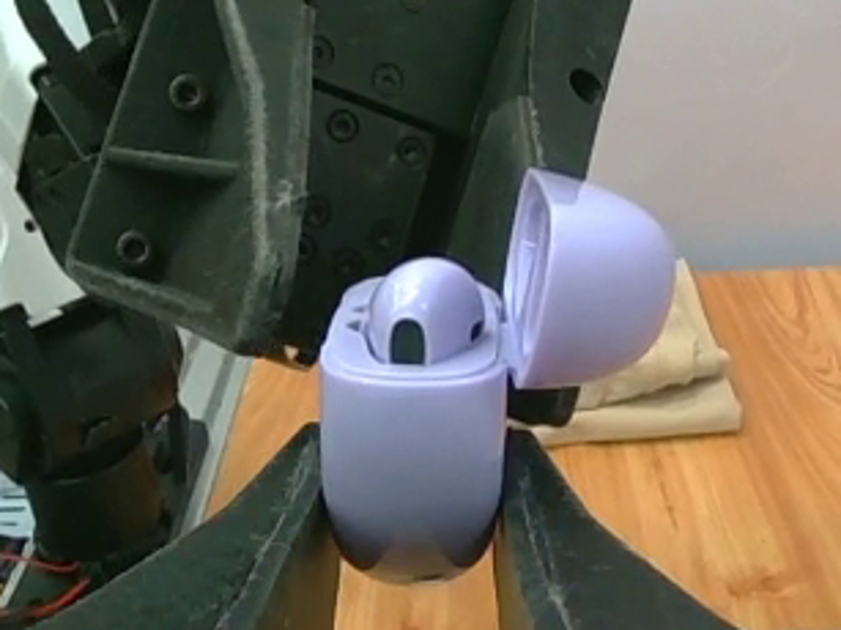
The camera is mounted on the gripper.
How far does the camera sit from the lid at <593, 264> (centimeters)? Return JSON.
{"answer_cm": 11.2}
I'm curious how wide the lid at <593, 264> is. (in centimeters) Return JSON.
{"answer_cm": 1.9}
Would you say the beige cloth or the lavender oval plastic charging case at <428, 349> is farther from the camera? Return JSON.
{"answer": "beige cloth"}
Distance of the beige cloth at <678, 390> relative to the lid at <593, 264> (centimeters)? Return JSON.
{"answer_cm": 53.6}
